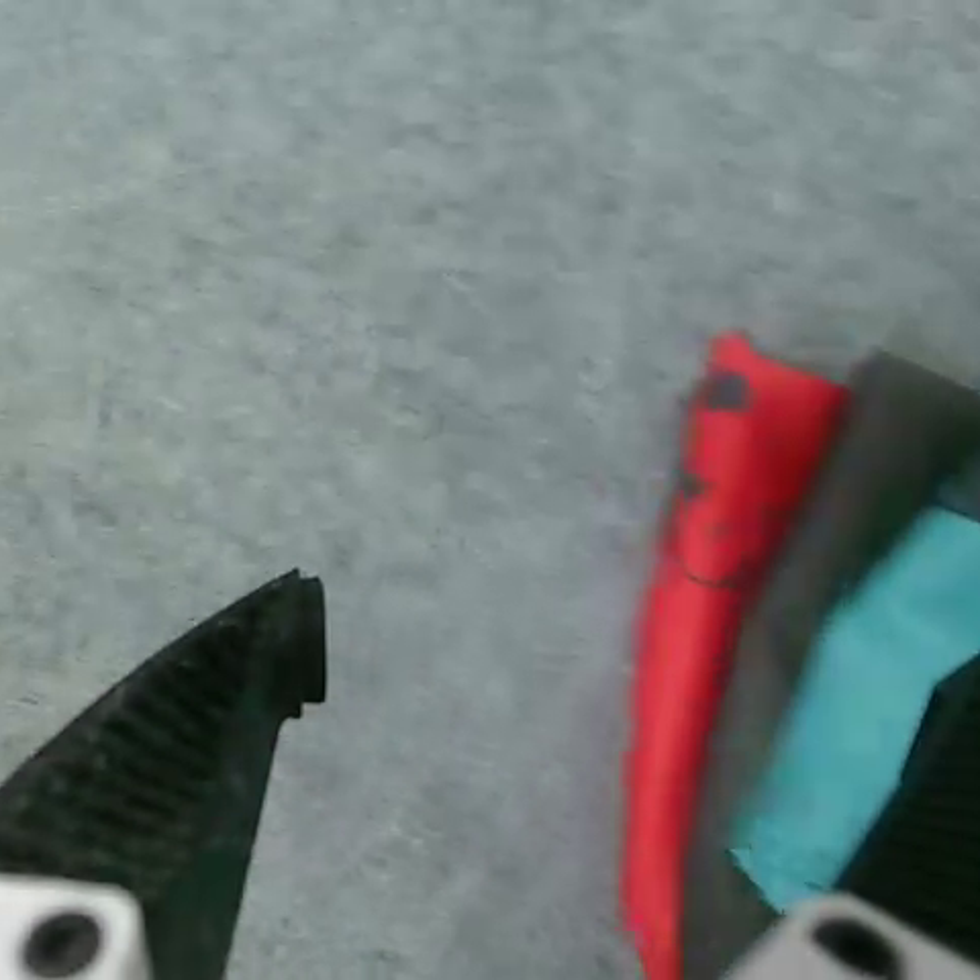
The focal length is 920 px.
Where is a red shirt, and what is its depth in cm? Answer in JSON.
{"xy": [740, 531], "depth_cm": 21.8}
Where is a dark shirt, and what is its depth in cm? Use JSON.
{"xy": [862, 493], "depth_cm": 21.0}
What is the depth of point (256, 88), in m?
0.23
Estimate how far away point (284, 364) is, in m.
0.23
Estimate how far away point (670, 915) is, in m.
0.21
